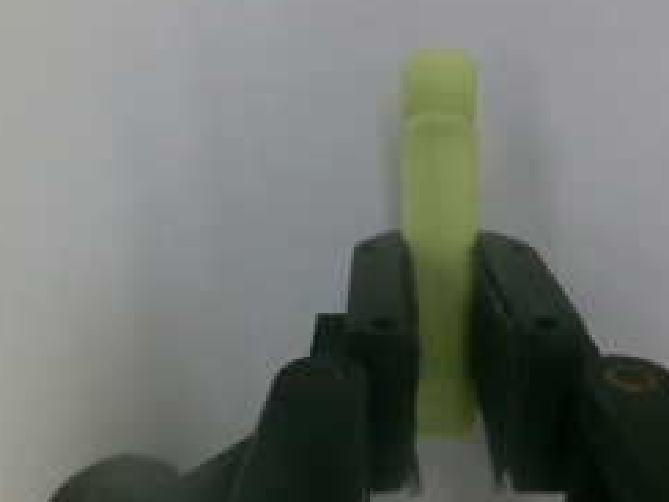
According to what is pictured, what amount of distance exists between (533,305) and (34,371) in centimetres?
11.8

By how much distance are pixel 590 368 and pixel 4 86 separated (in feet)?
0.503

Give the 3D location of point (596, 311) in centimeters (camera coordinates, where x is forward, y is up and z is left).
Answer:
(11.9, -1.2, -5.4)

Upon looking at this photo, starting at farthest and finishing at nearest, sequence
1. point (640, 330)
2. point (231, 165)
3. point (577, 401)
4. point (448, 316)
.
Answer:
point (231, 165) → point (640, 330) → point (448, 316) → point (577, 401)

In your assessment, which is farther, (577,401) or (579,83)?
(579,83)

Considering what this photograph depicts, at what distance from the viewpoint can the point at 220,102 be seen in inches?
5.64

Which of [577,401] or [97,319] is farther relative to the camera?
[97,319]

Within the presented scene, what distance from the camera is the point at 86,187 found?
5.81 inches

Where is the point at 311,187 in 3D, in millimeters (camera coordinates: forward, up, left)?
(136, 14, 5)

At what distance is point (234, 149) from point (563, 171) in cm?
7.4

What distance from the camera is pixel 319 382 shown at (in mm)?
69

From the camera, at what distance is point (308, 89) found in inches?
5.48

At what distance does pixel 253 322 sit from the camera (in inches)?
5.29

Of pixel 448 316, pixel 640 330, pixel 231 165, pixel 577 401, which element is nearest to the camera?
pixel 577 401

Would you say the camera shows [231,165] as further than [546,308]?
Yes

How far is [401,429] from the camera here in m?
0.075

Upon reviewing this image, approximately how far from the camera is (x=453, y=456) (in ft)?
0.398

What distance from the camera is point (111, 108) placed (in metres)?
0.149

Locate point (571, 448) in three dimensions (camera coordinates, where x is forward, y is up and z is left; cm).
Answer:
(7.1, -2.4, -2.9)

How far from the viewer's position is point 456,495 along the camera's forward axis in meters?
0.120

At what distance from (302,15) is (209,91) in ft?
0.094

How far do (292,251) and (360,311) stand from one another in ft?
0.189

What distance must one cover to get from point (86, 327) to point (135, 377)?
0.67 inches
